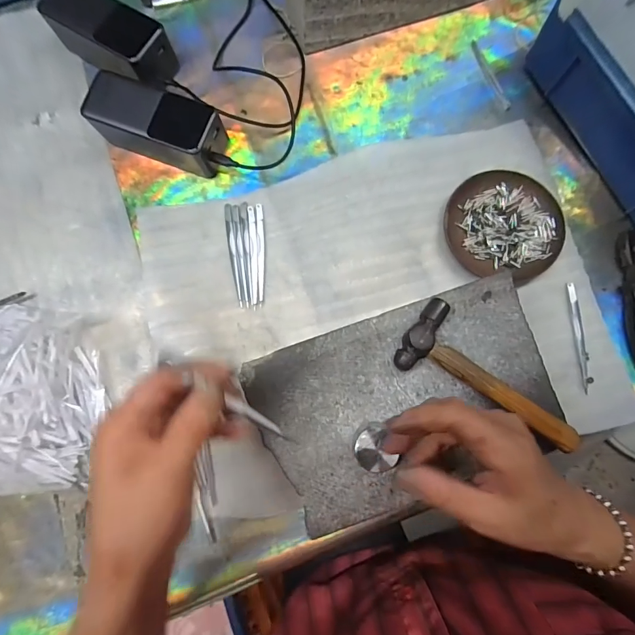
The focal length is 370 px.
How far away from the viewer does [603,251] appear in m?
0.39

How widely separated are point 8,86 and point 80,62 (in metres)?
0.08

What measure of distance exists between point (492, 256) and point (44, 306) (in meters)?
0.46

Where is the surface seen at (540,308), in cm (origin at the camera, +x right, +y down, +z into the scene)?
(23.1, -1.0, 38.4)

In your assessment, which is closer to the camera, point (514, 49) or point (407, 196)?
point (407, 196)

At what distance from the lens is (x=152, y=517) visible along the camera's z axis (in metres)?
0.19

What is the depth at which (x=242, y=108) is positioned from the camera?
0.41m

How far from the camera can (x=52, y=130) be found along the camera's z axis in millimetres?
411

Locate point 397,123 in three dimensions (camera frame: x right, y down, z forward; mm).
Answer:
(89, -217, 414)

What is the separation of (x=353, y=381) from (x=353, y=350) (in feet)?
0.09

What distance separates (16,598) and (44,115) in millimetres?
486

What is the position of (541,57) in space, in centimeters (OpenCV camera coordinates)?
(23.2, -26.9, 38.3)

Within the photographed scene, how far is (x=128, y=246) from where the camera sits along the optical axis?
0.39 metres

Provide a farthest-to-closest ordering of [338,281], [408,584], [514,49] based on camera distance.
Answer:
1. [514,49]
2. [338,281]
3. [408,584]

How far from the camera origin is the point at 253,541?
0.35 metres

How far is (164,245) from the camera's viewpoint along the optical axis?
0.38 m

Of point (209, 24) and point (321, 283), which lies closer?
point (321, 283)

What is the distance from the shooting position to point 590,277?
1.264 feet

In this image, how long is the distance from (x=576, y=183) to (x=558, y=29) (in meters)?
0.15

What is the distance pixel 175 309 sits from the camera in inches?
14.72

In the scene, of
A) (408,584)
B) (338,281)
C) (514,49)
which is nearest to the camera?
(408,584)

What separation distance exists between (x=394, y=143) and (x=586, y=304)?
0.26m
